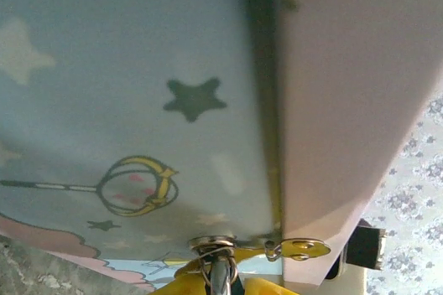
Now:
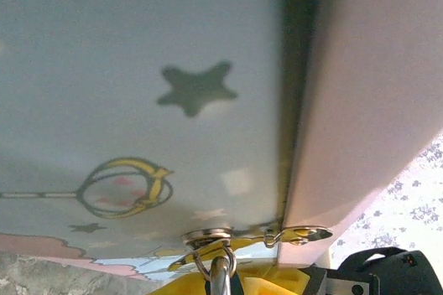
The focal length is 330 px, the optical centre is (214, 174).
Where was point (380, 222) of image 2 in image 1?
[395, 242]
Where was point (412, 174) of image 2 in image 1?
[425, 194]
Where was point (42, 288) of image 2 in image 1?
[94, 294]
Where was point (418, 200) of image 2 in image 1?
[433, 220]
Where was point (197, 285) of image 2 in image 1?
moved
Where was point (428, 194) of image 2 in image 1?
out of view
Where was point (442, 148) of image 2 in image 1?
out of view
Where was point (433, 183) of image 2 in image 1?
out of view
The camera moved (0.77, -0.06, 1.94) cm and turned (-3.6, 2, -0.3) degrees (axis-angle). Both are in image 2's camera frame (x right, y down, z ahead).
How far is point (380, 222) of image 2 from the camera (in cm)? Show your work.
Match in image 1: (395, 242)
Lens distortion: small
Corrected for the turn = (395, 242) rotated by (3.6, -2, 0.3) degrees = (378, 220)
Disparity in x = 378 − 380 = -2 px, too small to triangulate
Depth by eye ≈ 59.4 cm
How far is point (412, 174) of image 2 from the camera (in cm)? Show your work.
Match in image 1: (425, 194)
Lens distortion: small
Corrected for the turn = (425, 194) rotated by (3.6, -2, 0.3) degrees = (409, 174)
Disparity in x = 409 − 412 = -3 px, too small to triangulate
Depth by eye ≈ 58.1 cm
